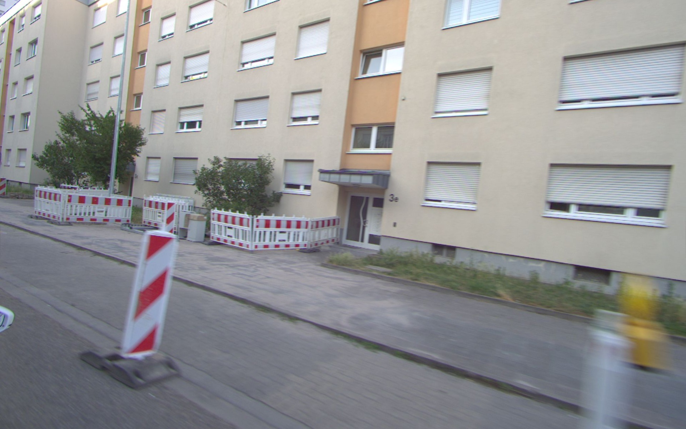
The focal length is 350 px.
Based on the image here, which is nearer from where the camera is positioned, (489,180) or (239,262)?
(239,262)

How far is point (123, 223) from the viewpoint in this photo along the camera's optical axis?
13.9 meters

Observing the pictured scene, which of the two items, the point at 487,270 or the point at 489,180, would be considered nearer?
the point at 487,270

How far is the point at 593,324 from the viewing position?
20.7ft

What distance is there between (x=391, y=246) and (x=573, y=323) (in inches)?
247

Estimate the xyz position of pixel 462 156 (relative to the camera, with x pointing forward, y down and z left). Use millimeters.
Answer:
(10780, -2006, -3621)

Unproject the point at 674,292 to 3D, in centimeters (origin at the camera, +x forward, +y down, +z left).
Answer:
(802, 149, -751)

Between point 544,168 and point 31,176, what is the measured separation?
33570mm

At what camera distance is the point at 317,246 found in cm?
1228

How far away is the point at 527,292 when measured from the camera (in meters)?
7.76

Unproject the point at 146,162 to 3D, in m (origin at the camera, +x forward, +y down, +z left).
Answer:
(21.86, -3.69, 12.28)

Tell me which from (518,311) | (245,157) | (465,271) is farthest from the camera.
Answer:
(245,157)

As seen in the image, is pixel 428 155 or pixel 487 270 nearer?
pixel 487 270

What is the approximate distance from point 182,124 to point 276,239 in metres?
11.2

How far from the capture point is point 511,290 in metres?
7.70

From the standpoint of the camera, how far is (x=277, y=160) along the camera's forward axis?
15300mm

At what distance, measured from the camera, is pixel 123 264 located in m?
7.24

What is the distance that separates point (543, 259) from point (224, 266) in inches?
323

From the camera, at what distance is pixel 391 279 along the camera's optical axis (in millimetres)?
8348

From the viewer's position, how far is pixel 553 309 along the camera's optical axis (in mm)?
6791

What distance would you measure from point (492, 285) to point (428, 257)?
2.75m

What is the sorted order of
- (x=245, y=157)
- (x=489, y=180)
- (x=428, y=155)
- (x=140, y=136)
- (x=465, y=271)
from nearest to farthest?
(x=465, y=271)
(x=489, y=180)
(x=428, y=155)
(x=245, y=157)
(x=140, y=136)

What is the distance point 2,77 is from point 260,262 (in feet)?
131
